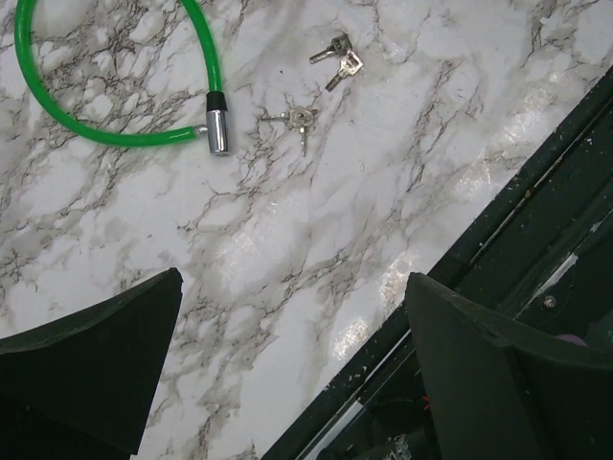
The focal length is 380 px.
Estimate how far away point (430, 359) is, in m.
0.121
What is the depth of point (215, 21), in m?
0.360
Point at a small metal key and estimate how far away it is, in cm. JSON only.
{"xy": [341, 45], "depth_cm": 35.0}
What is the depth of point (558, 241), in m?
0.351
